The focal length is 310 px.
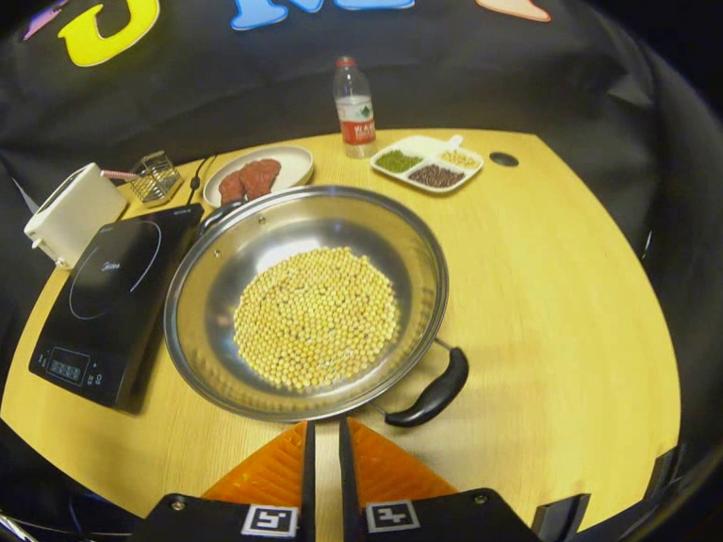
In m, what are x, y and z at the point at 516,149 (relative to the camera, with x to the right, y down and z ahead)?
(0.320, -0.282, 0.510)

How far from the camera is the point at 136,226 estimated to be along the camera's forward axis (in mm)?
389

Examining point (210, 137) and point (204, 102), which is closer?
point (204, 102)

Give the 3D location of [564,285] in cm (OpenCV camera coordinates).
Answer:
(24.6, 1.2, 30.5)

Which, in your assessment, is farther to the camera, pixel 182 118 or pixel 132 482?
pixel 182 118

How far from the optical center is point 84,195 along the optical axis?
0.391 meters

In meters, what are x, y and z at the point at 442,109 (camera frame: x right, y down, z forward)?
(0.186, -0.393, 0.549)

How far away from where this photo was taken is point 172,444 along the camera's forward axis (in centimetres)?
21.6

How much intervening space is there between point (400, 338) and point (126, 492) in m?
0.371

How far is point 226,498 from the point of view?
6.4 centimetres

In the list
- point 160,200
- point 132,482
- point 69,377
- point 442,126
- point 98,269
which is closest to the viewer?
point 132,482

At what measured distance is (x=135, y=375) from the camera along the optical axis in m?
0.244

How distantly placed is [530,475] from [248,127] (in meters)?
0.817

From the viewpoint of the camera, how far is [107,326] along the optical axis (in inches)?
10.33

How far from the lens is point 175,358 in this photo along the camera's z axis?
0.210 metres

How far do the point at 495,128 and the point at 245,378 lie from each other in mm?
715

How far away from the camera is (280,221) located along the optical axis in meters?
0.354

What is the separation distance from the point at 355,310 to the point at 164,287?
23.4 centimetres

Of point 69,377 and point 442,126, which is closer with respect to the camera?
point 69,377

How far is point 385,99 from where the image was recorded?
539 mm

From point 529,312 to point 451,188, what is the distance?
0.229 m

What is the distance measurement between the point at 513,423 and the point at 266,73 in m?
0.746

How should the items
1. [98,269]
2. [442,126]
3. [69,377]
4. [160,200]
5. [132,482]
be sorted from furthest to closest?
[442,126], [160,200], [98,269], [69,377], [132,482]
